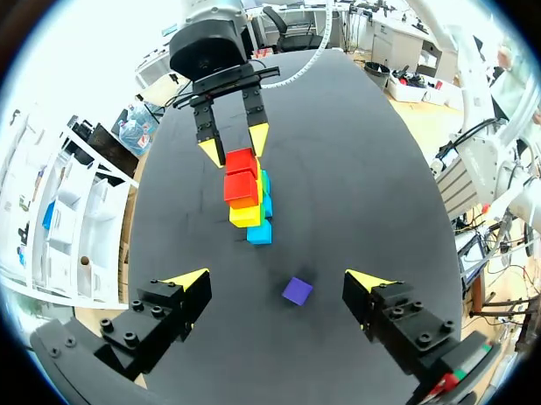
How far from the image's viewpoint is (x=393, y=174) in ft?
0.918

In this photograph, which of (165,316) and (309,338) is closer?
(165,316)

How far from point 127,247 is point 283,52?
2.357m

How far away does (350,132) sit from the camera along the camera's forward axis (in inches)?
13.10

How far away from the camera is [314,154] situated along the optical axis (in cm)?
32.7

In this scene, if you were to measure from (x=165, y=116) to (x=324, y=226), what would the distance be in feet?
2.014

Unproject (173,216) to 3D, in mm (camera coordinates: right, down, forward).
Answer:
(-197, 28, 338)

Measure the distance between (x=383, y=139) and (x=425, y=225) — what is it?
190mm

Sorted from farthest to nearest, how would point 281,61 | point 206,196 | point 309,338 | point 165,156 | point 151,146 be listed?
point 281,61 → point 151,146 → point 165,156 → point 206,196 → point 309,338

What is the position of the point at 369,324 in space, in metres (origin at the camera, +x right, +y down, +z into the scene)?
(0.046, 0.057, 0.063)

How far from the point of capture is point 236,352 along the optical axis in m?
0.217

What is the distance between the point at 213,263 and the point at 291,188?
0.603 ft

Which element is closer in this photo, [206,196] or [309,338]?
[309,338]

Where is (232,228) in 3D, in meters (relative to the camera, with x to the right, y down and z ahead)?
(-0.064, 0.044, 0.303)

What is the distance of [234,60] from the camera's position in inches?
6.09

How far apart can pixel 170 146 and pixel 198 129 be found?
0.309 m

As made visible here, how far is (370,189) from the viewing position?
279mm

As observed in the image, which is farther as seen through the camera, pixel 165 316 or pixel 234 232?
pixel 234 232

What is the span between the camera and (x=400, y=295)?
5.8 cm

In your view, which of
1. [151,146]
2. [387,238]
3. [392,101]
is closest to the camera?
[387,238]

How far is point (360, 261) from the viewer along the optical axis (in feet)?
0.789

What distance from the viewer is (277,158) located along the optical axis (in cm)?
33.9

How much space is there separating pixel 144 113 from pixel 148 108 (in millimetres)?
305
